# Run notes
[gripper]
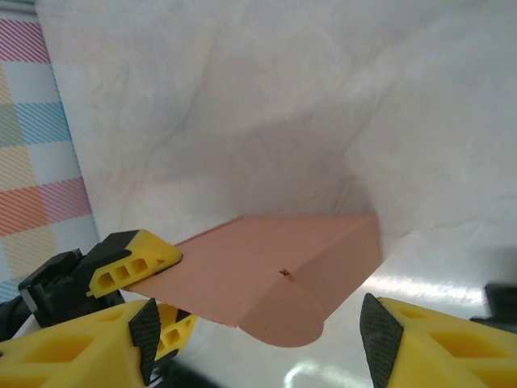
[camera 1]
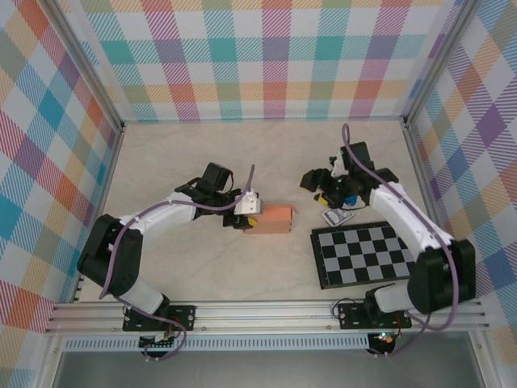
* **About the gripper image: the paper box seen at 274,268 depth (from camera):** 17.9 centimetres
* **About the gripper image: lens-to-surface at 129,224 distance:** 56.0 centimetres
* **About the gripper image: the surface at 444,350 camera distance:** 6.1 centimetres
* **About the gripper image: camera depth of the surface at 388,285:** 24.0 centimetres
